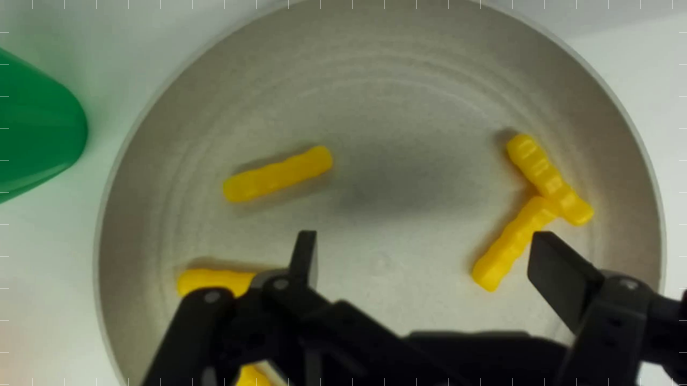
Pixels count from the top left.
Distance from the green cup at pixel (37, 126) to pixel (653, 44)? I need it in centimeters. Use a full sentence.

The actual distance between pixel (653, 44) and the green cup at pixel (37, 126) is close to 28.5cm.

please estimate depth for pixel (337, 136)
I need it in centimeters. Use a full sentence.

The distance between the lens and pixel (337, 136) is 19.4cm.

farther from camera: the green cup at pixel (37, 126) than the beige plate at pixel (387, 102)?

Nope

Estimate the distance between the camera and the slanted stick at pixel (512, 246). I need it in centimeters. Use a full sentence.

The distance from the camera to the slanted stick at pixel (512, 246) comes out to 19.4cm.

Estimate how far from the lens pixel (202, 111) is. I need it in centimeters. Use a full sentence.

The estimated depth of pixel (202, 111) from the camera is 17.8cm.

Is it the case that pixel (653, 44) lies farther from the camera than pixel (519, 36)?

Yep

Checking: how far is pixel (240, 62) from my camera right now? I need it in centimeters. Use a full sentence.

Pixel (240, 62) appears at a camera distance of 17.0cm.

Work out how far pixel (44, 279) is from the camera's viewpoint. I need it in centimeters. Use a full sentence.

By my estimate, pixel (44, 279) is 20.7cm from the camera.

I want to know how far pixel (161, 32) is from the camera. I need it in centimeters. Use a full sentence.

Relative to the camera, pixel (161, 32) sits at a depth of 19.2cm.

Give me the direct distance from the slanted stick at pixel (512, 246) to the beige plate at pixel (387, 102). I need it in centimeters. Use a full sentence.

Going straight from the slanted stick at pixel (512, 246) to the beige plate at pixel (387, 102) covers 9.4cm.

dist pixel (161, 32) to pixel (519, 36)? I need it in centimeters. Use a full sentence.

distance from pixel (161, 32) to pixel (519, 36) is roughly 16.5cm

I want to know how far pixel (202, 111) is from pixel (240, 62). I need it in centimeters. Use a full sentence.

The distance separating pixel (202, 111) and pixel (240, 62) is roughly 2.8cm.

